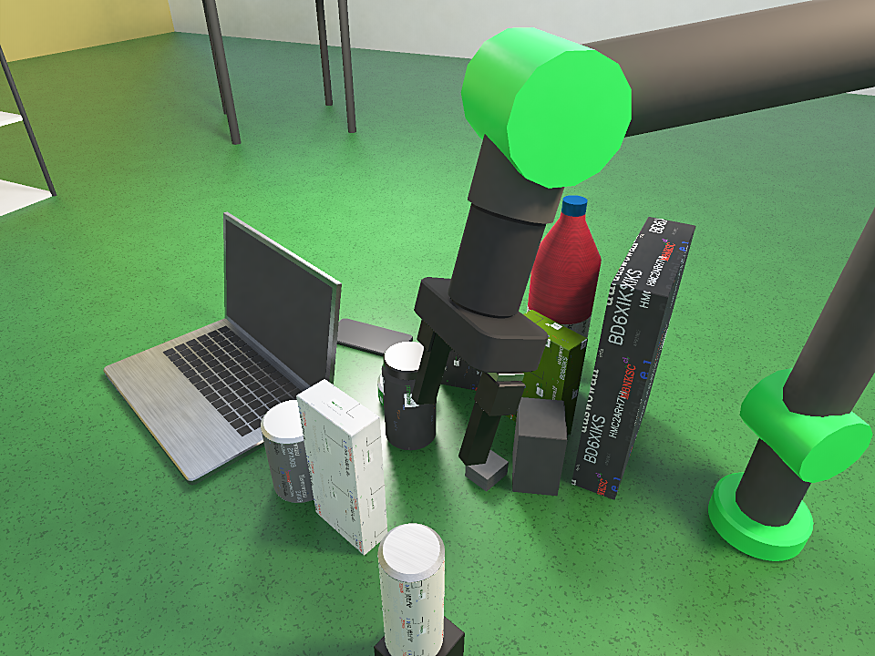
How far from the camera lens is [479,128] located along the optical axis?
0.394m

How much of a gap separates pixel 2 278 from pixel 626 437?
1219mm

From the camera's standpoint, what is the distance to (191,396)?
87.6 cm

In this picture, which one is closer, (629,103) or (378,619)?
(629,103)

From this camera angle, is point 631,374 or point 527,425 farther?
point 527,425

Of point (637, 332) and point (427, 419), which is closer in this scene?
point (637, 332)

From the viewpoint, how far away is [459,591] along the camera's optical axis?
637 millimetres

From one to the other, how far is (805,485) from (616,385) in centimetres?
22.1

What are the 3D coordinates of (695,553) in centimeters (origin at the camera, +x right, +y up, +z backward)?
(29.5, -25.7, -67.7)

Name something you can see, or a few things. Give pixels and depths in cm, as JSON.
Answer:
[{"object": "phone", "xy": [368, 336], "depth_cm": 101.2}, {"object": "box", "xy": [630, 352], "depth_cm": 62.1}]

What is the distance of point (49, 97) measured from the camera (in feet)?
7.843

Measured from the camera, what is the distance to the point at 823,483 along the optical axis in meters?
0.763

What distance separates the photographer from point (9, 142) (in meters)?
1.903

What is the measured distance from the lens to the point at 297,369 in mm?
901

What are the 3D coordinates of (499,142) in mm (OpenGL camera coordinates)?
(38, 114, -365)

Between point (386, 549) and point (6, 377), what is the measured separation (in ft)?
2.600

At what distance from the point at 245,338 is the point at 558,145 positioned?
0.765m

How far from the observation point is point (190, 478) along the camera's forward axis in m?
0.748
